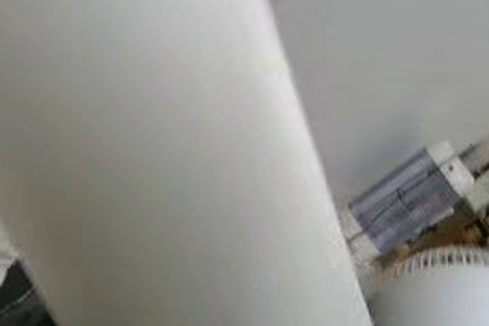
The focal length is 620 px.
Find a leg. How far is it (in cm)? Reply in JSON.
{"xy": [172, 261], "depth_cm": 5.8}
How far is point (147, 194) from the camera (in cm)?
5.6
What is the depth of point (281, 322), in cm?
6.1
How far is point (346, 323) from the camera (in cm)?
6.8
